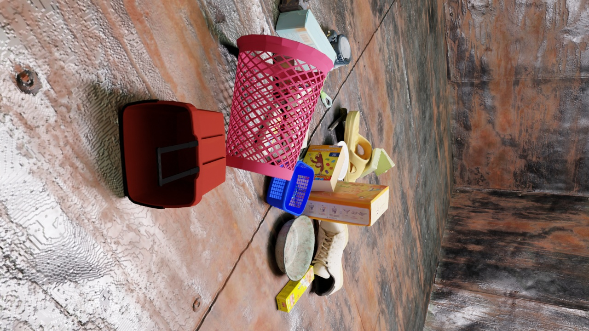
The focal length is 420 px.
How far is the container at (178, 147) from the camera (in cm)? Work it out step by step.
Opposite edges: (171, 101), (171, 208)
Physical size across the view ≈ 14.5 cm
Size in the image = 208 - 101 = 107 px
Distance from the camera = focal length * physical size / size in the image = 420 * 14.5 / 107 = 56.9 cm
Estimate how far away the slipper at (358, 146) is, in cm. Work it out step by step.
Opposite edges: (354, 110), (354, 181)
Physical size across the view ≈ 21.8 cm
Size in the image = 181 - 110 = 71 px
Distance from the camera = focal length * physical size / size in the image = 420 * 21.8 / 71 = 129.0 cm
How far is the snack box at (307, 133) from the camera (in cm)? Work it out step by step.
Opposite edges: (303, 91), (300, 152)
Physical size across the view ≈ 14.3 cm
Size in the image = sqrt((303 - 300)^2 + (152 - 91)^2) = 61 px
Distance from the camera = focal length * physical size / size in the image = 420 * 14.3 / 61 = 98.5 cm
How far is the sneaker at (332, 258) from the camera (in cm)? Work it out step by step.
Opposite edges: (333, 222), (324, 295)
Physical size across the view ≈ 20.0 cm
Size in the image = sqrt((333 - 324)^2 + (295 - 222)^2) = 74 px
Distance from the camera = focal length * physical size / size in the image = 420 * 20.0 / 74 = 113.5 cm
